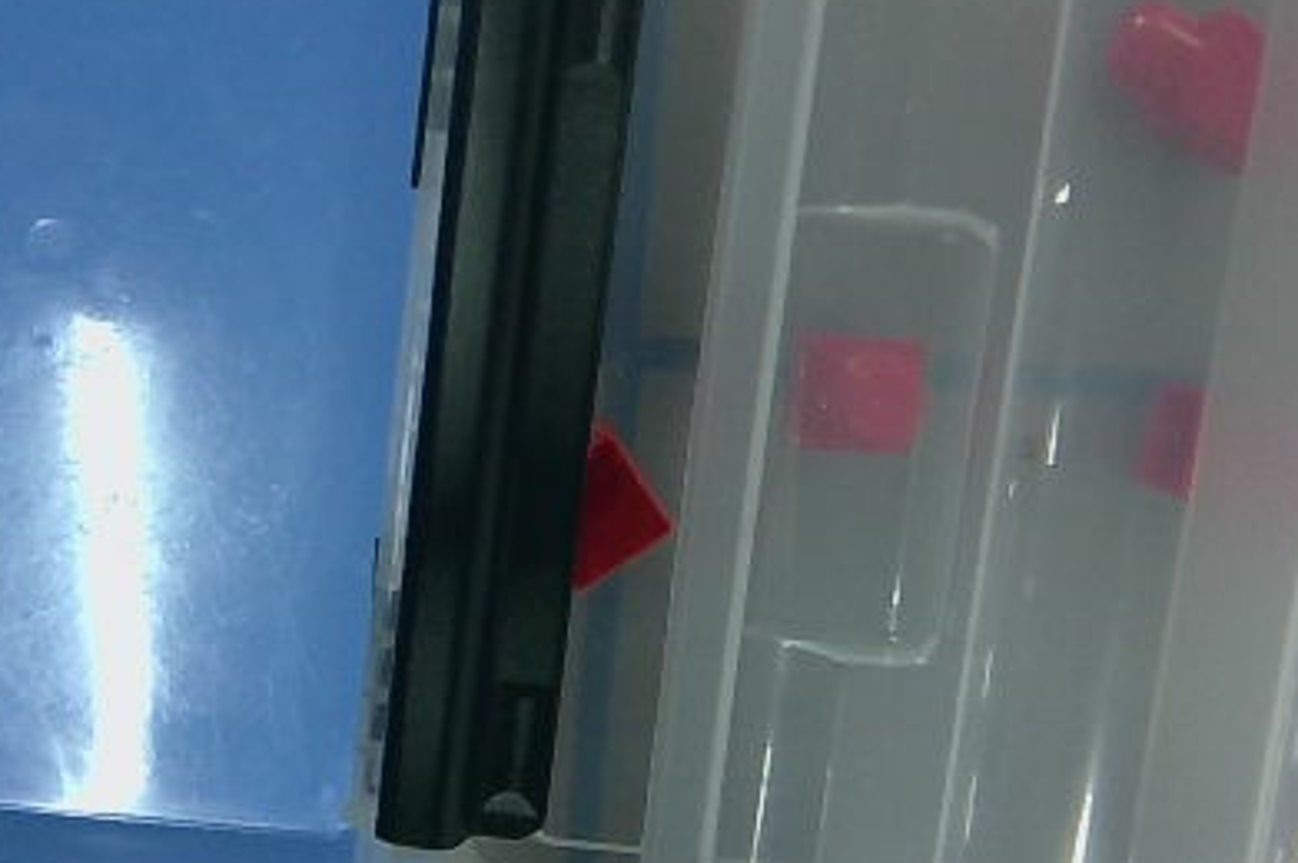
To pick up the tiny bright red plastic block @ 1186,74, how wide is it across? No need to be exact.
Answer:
0.04 m
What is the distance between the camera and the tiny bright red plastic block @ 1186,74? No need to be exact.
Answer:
0.43 m
